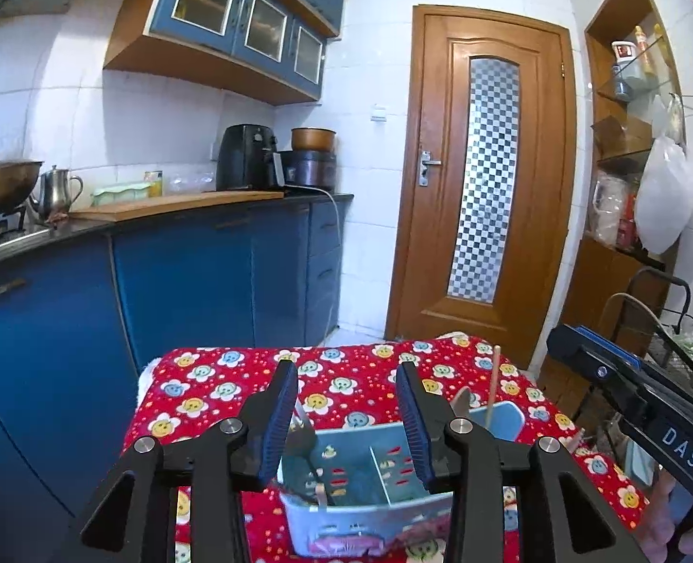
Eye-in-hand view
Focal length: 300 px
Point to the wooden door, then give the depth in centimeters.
(487,172), 127 centimeters
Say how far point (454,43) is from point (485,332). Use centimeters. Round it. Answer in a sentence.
The real-world distance between point (454,43) and point (485,332) is approximately 156 centimeters.
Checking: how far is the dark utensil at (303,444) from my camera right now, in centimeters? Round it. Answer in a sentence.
By my estimate, the dark utensil at (303,444) is 17 centimeters from the camera.
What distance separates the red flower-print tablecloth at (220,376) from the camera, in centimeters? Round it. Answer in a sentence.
The red flower-print tablecloth at (220,376) lies at roughly 38 centimeters from the camera.
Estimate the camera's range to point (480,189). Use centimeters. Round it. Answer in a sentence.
The camera is separated from point (480,189) by 131 centimeters.
